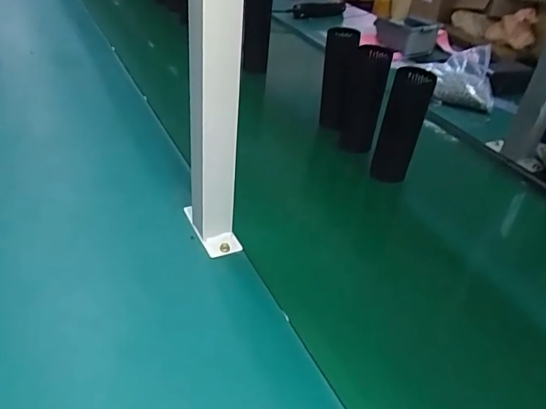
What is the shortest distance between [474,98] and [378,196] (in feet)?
1.099

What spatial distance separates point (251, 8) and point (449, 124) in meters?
0.469

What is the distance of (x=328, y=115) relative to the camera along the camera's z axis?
0.801 m

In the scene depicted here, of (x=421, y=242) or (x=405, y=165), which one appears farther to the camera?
(x=421, y=242)

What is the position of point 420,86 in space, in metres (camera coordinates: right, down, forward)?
(0.203, -0.162, 0.633)

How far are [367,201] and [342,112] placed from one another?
0.160m

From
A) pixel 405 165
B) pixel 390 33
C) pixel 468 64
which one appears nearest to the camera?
pixel 405 165

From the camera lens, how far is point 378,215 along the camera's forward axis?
0.797m

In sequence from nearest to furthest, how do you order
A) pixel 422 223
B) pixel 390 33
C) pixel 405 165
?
1. pixel 405 165
2. pixel 422 223
3. pixel 390 33

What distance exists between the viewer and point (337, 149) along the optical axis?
811mm

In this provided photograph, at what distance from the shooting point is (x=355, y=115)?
2.515 ft

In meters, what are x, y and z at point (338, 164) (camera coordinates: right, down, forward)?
(0.116, -0.071, 0.814)

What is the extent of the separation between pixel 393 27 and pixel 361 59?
0.503 m

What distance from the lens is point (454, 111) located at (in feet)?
3.066

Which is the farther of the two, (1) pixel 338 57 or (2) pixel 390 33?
(2) pixel 390 33

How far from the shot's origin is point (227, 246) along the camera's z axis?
52.8 centimetres

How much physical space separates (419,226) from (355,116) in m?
0.214

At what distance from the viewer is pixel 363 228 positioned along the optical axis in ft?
2.724

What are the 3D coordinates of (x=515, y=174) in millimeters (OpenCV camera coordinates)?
(427, -52, 808)

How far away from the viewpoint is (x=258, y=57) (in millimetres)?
1032

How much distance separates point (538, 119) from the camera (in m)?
0.715

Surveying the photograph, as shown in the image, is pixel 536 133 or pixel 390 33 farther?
pixel 390 33

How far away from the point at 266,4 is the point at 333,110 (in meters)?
0.321
